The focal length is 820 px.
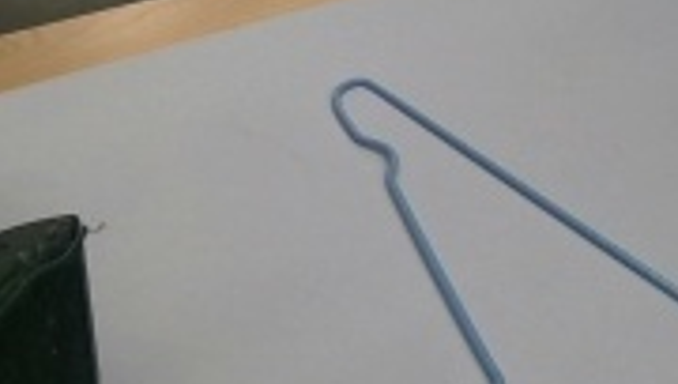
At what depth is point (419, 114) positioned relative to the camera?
0.437 meters

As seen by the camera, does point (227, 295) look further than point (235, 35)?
No

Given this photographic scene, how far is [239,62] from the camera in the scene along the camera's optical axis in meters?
0.470

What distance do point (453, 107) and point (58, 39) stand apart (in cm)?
24.9

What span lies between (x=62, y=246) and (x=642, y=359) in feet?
0.919

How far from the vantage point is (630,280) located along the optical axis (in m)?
0.351

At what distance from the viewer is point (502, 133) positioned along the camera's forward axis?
430 mm

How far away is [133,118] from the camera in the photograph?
0.420 m

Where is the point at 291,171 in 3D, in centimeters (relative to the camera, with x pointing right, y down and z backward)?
(-2.2, -1.0, -39.6)

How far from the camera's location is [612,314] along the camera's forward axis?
334 mm

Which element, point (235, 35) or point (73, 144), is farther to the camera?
point (235, 35)

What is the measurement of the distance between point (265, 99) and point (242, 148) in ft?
0.148

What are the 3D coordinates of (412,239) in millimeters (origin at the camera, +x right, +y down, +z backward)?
(33, 21, -363)

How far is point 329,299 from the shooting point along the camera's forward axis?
1.089ft

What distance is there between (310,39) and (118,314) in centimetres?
23.4

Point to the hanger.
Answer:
(551, 374)

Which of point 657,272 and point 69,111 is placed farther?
point 69,111

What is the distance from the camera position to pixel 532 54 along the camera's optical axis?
496 mm
